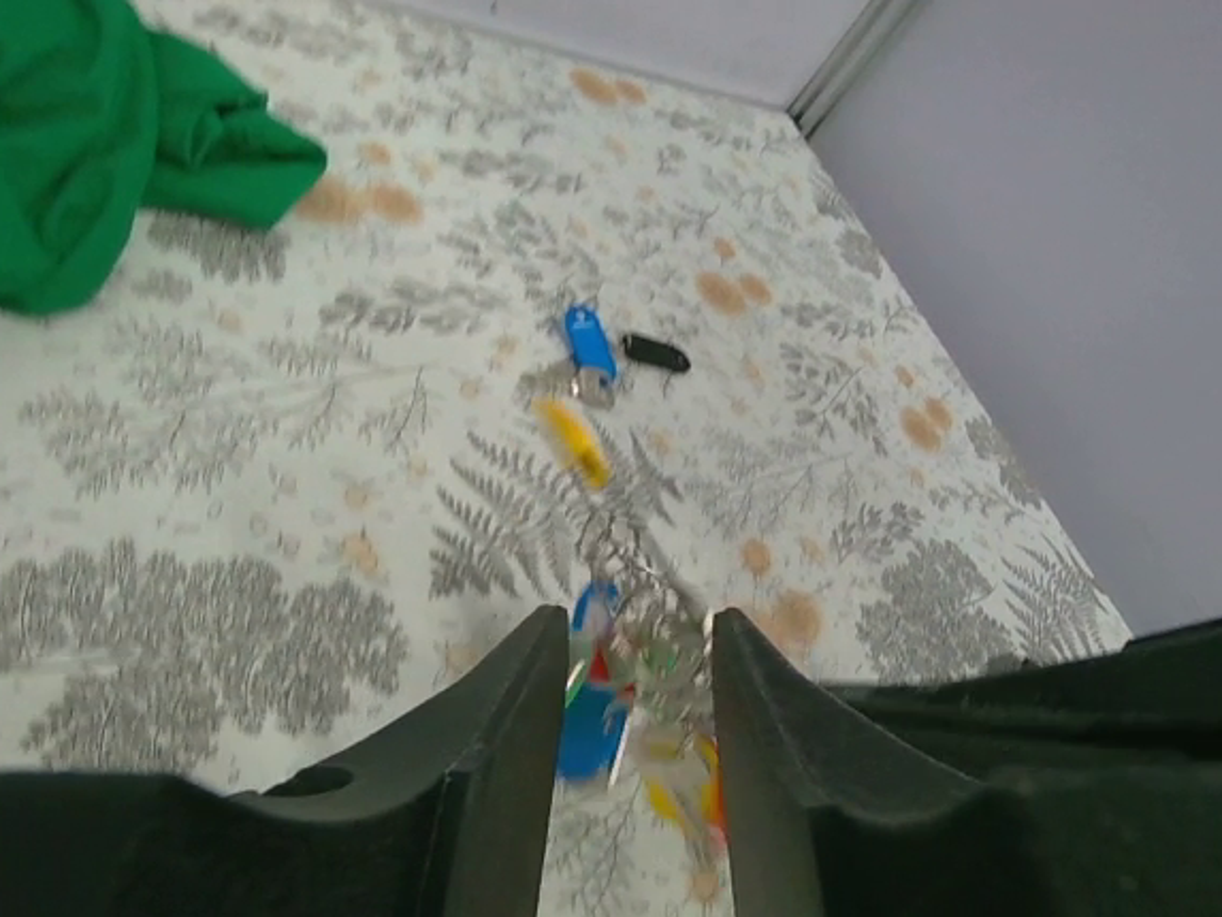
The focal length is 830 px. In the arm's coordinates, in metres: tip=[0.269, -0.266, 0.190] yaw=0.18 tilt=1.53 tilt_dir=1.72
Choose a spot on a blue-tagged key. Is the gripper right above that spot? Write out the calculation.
Blue-tagged key: pixel (596, 367)
Where the gripper would land: (353, 856)
Error right in the image ≈ 0.072 m
Error up in the image ≈ 0.260 m
Image right, in the arm's axes = (cos(yaw), sin(yaw)) = (cos(0.18), sin(0.18)) = (0.984, 0.179)
Image up, in the arm's axes = (-sin(yaw), cos(yaw)) = (-0.179, 0.984)
Move = error right · image right + error up · image up = 0.072 · (0.984, 0.179) + 0.260 · (-0.179, 0.984) = (0.024, 0.269) m
Goal = tip + move = (0.269, -0.266) + (0.024, 0.269) = (0.293, 0.003) m
Length of the move = √(0.024² + 0.269²) = 0.270 m
Lined up (within 0.02 m)? 0.270 ≥ 0.02, so no
